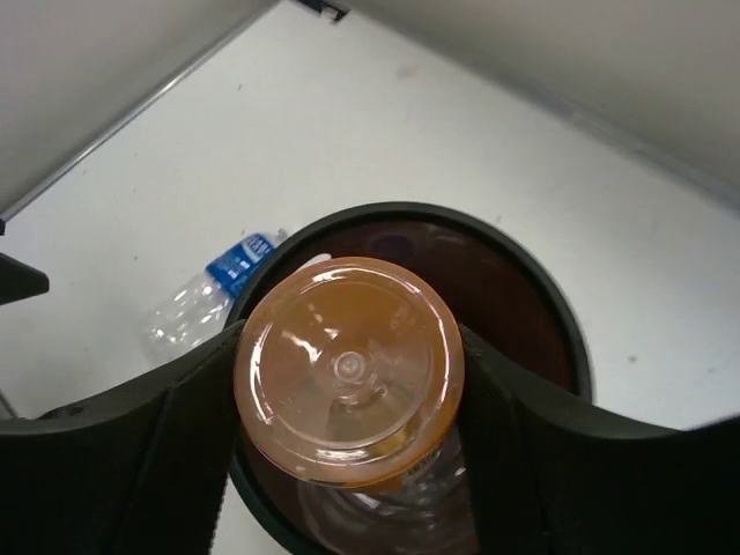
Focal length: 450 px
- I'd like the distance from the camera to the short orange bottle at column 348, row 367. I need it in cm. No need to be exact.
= 12
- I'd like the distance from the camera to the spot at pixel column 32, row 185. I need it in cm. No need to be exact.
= 64
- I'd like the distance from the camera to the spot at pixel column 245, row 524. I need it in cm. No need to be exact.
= 44
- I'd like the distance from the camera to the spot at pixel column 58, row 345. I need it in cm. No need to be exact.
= 53
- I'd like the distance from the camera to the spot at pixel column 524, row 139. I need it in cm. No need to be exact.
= 57
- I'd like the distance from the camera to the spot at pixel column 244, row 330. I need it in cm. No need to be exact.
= 13
